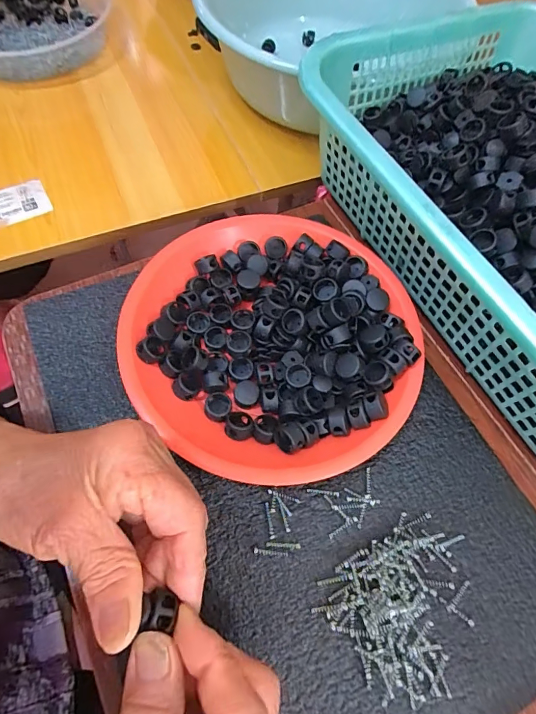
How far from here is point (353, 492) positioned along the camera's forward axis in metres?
0.252

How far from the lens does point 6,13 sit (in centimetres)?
51.2

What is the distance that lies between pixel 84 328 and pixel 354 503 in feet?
0.704

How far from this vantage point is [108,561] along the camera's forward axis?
17.0 cm

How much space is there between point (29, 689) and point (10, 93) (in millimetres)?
574

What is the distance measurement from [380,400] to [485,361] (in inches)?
3.28

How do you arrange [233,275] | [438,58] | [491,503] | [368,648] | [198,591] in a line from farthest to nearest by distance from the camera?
[438,58] > [233,275] > [491,503] > [368,648] > [198,591]

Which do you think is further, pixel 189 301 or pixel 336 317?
pixel 189 301

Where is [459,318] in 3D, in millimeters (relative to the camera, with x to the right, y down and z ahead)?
(130, -26, 276)

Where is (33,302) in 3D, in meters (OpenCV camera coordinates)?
(-0.171, -0.040, 0.295)

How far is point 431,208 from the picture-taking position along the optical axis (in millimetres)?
236

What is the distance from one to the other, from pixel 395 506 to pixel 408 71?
0.368 metres

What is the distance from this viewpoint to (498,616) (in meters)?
0.230

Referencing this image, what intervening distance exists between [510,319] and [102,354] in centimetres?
25.6

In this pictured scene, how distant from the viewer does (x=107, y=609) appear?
0.544 feet

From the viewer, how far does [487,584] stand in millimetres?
237

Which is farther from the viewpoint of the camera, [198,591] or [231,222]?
[231,222]

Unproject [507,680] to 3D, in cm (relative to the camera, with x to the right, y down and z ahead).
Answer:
(12.5, 16.8, 21.8)

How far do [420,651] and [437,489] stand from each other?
0.086 metres

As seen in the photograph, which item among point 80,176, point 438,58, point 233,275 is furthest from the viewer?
point 80,176

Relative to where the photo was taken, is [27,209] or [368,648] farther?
[27,209]

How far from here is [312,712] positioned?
0.207 meters

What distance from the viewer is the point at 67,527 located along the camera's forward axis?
159 mm
